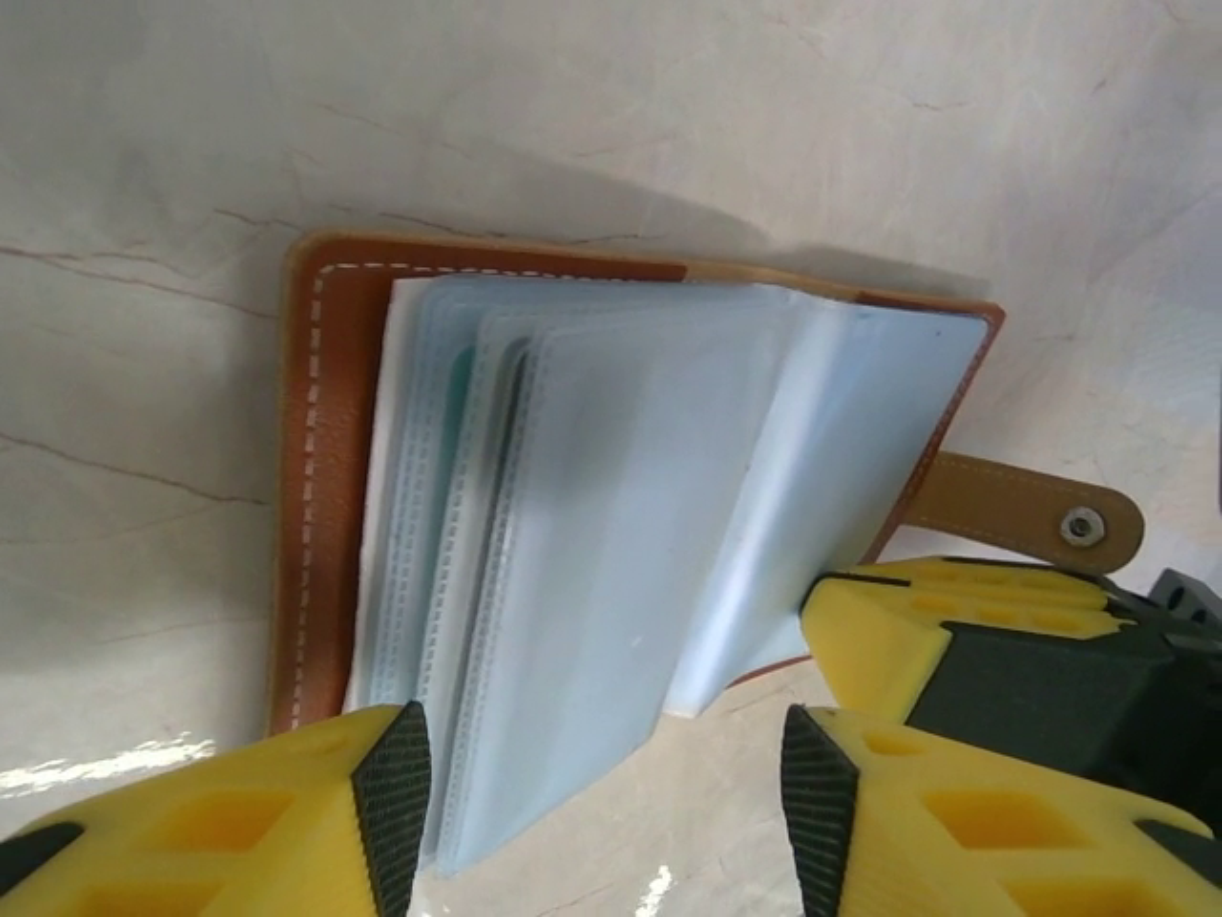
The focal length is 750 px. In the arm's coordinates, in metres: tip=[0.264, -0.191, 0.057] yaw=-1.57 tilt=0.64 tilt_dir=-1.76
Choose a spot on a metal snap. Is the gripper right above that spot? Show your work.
Metal snap: pixel (1083, 524)
Where the gripper would land: (515, 640)
Error right in the image ≈ 0.140 m
Error up in the image ≈ -0.029 m (as if seen from straight overhead; perspective puts the point's pixel above the landing spot)
Image right, in the arm's axes = (cos(yaw), sin(yaw)) = (cos(-1.57), sin(-1.57)) = (0.001, -1.000)
Image up, in the arm's axes = (-sin(yaw), cos(yaw)) = (1.000, 0.001)
Move = error right * image right + error up * image up = 0.140 * (0.001, -1.000) + (-0.029) * (1.000, 0.001) = (-0.029, -0.140) m
New position = tip + move = (0.264, -0.191) + (-0.029, -0.140) = (0.235, -0.331) m
Length of the move = sqrt((-0.029)^2 + (-0.140)^2) = 0.143 m
Lined up (within 0.02 m)? 0.143 >= 0.02, so no
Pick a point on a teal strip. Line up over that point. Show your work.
Teal strip: pixel (461, 392)
Where the gripper would land: (515, 640)
Error right in the image ≈ -0.001 m
Error up in the image ≈ 0.038 m
Image right, in the arm's axes = (cos(yaw), sin(yaw)) = (cos(-1.57), sin(-1.57)) = (0.001, -1.000)
Image up, in the arm's axes = (-sin(yaw), cos(yaw)) = (1.000, 0.001)
Move = error right * image right + error up * image up = -0.001 * (0.001, -1.000) + 0.038 * (1.000, 0.001) = (0.038, 0.001) m
New position = tip + move = (0.264, -0.191) + (0.038, 0.001) = (0.302, -0.190) m
Length of the move = sqrt(0.038^2 + 0.001^2) = 0.038 m
Lined up to begin with (within 0.02 m)? 0.038 >= 0.02, so no
